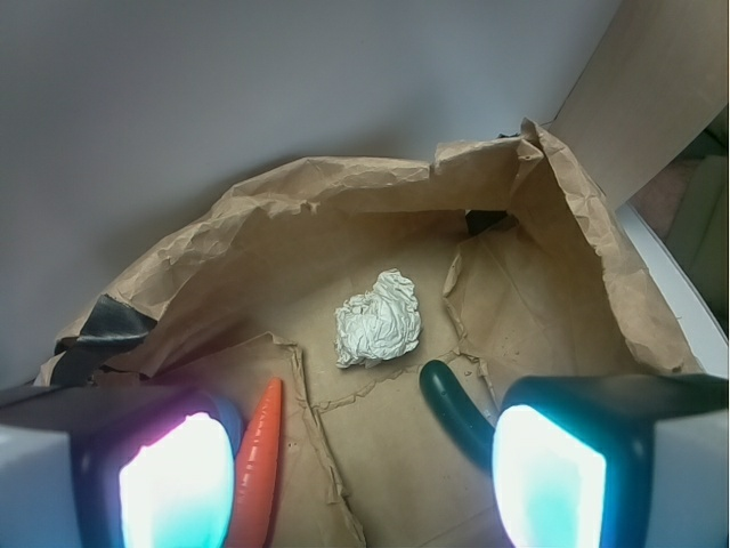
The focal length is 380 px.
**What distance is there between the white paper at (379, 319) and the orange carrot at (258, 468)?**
10.3 cm

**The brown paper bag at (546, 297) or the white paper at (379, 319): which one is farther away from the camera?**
the brown paper bag

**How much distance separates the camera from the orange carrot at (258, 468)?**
19.9 cm

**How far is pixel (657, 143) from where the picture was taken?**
19.8 cm

